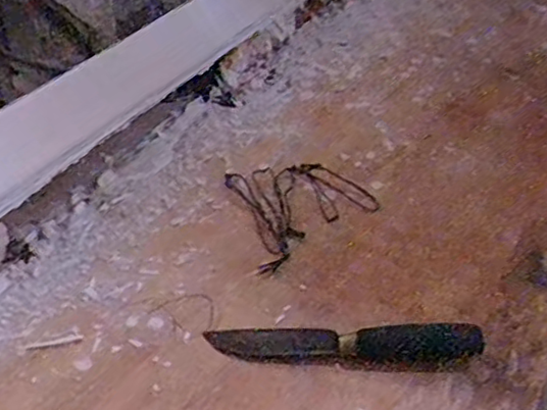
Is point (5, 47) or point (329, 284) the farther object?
point (5, 47)

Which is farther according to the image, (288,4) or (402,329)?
(288,4)

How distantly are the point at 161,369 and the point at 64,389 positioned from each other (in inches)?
2.80

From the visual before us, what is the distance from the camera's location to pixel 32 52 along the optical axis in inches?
81.00

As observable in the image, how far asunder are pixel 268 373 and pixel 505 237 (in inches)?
10.96

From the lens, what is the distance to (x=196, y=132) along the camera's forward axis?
0.770m

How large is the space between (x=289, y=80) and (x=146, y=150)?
23.5 cm

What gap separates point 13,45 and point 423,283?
1.797m

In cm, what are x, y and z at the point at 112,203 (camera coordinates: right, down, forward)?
(-15.9, -0.2, 67.1)

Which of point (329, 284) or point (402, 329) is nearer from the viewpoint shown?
point (402, 329)

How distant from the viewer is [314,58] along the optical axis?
0.925 m

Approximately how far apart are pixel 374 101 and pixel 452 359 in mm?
412

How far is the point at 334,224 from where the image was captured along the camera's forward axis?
655mm

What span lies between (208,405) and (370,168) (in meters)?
0.340

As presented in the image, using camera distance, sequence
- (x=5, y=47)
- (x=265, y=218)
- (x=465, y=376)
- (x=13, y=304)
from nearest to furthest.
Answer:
(x=465, y=376) < (x=13, y=304) < (x=265, y=218) < (x=5, y=47)

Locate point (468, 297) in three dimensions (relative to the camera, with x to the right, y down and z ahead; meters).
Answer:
(0.167, 0.079, 0.569)

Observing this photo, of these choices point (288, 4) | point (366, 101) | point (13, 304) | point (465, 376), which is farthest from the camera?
point (288, 4)

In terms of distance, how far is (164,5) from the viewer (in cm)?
244.8

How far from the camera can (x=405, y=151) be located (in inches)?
30.05

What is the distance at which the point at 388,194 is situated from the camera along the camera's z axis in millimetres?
698

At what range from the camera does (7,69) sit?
212.6 centimetres

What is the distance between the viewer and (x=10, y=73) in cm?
214.1

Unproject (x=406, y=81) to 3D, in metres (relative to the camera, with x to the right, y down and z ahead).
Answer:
(0.178, -0.166, 0.892)
